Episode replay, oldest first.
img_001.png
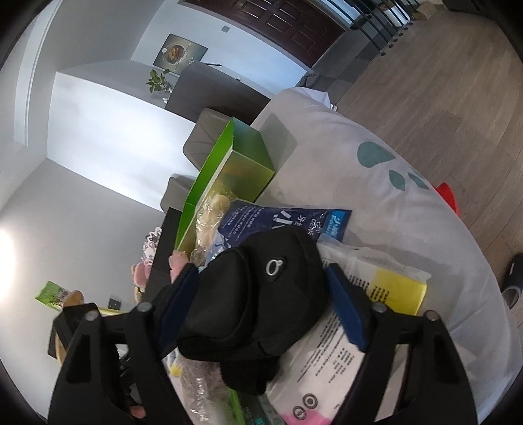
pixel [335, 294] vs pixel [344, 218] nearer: pixel [335, 294]
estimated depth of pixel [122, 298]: 98.0 cm
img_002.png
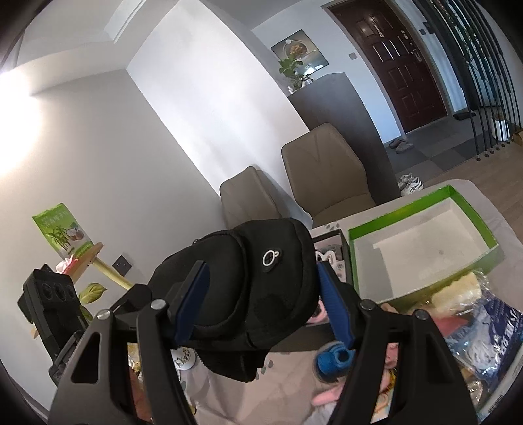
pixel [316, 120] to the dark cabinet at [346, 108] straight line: 21.1 cm
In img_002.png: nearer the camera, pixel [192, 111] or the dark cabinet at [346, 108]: the dark cabinet at [346, 108]
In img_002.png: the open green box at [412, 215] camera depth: 35.5 cm
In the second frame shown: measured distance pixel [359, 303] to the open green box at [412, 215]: 40.5 cm
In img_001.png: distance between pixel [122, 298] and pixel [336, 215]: 138.9 cm
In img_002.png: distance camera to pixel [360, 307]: 7.2 cm
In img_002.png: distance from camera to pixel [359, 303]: 7.4 cm
